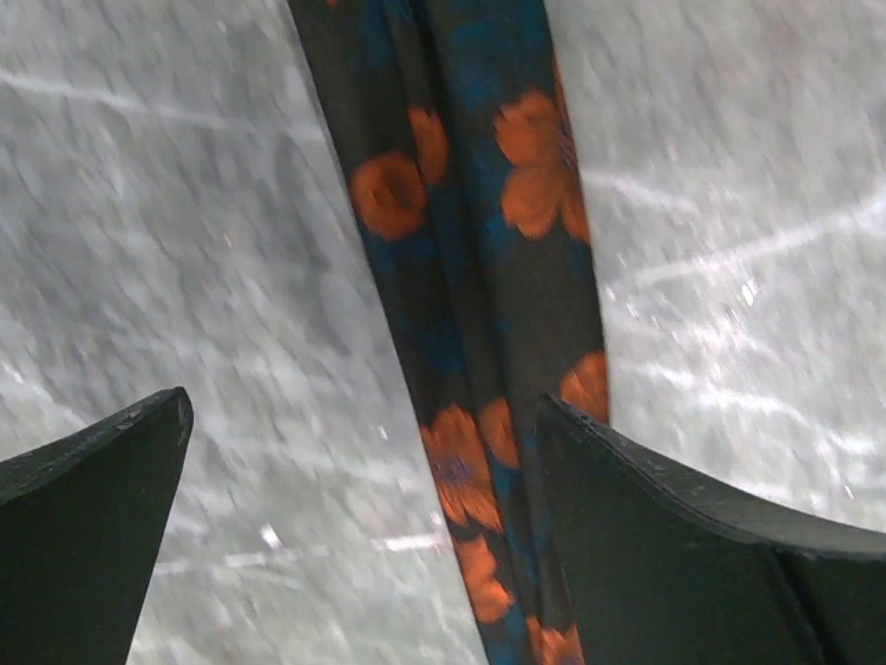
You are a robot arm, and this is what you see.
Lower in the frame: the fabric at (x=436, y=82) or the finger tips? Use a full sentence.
The finger tips are lower in the frame.
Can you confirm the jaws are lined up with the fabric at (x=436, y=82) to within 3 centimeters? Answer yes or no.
No.
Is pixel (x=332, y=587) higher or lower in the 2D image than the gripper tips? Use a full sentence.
Pixel (x=332, y=587) is lower in the 2D image.
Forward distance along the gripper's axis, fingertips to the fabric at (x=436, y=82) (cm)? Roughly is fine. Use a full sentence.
The along-axis distance from the fingertips to the fabric at (x=436, y=82) works out to 7 centimeters.
